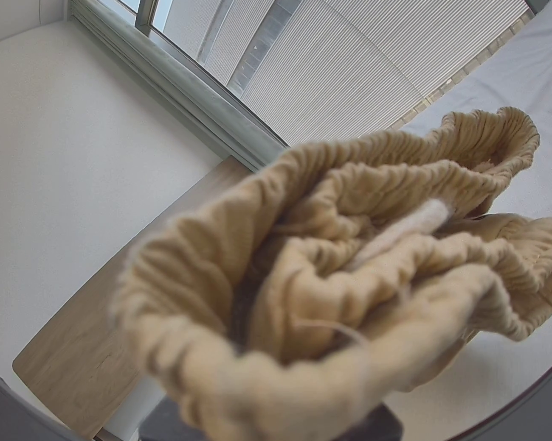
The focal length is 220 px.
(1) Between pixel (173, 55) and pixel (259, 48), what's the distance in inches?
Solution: roughly 23.2 inches
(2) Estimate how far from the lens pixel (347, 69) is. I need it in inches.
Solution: roughly 31.7 inches
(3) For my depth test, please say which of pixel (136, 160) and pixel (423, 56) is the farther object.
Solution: pixel (136, 160)
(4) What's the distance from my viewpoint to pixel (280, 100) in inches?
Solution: roughly 41.7 inches
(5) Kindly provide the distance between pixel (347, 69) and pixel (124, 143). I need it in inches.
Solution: roughly 47.5 inches
